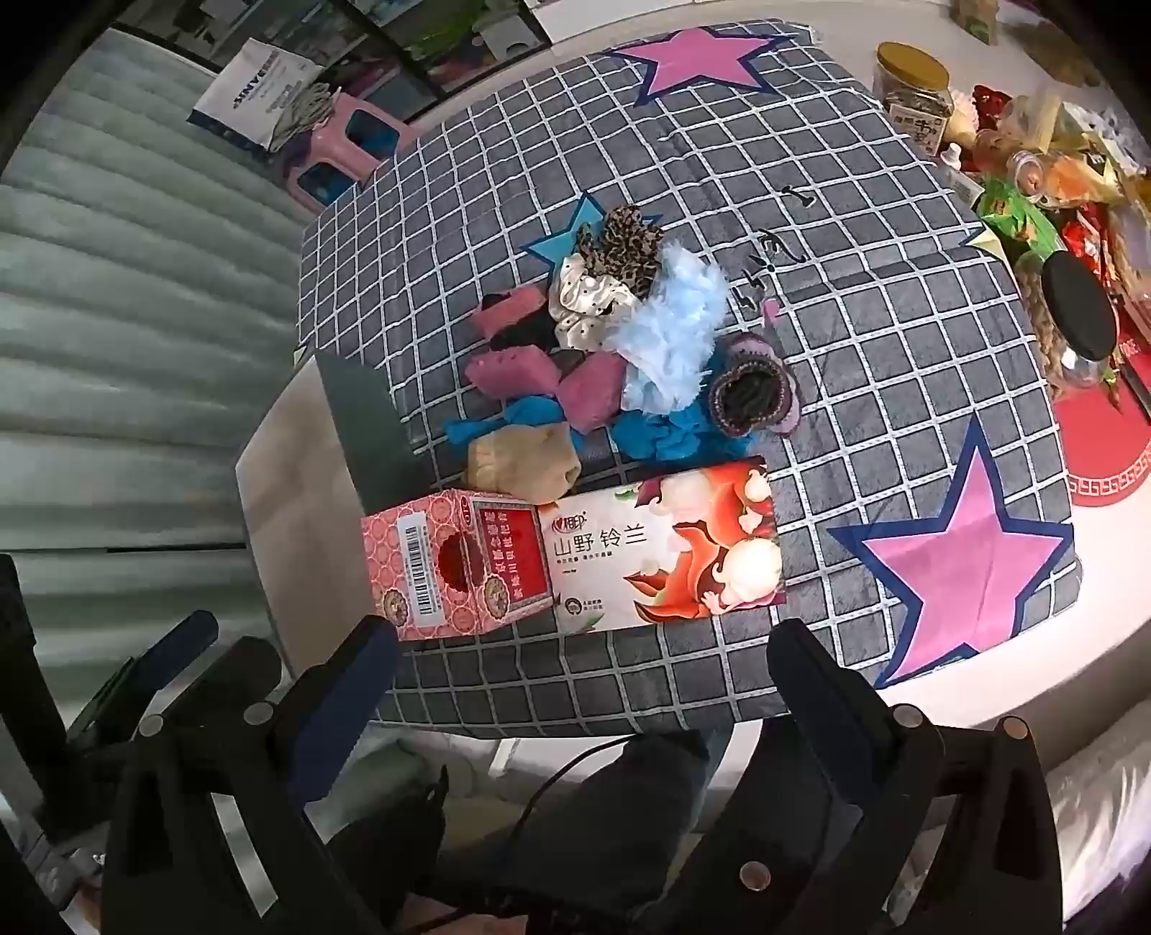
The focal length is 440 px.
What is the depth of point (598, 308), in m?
0.305
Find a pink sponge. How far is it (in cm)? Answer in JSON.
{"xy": [513, 371], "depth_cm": 32.5}
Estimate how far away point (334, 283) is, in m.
0.461
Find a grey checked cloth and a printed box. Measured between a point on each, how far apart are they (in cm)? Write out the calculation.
Grey checked cloth: pixel (905, 332), depth ≈ 25.1 cm
Printed box: pixel (677, 546), depth ≈ 24.3 cm
Difference in the image plane ≈ 24.2 cm
Depth difference = 25.1 − 24.3 = 0.8 cm
Distance = √(difference in the image plane² + depth difference²) = √(24.2² + 0.8²) = 24.2 cm
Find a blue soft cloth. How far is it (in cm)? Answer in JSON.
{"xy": [665, 342], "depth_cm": 24.6}
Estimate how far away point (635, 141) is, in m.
0.333
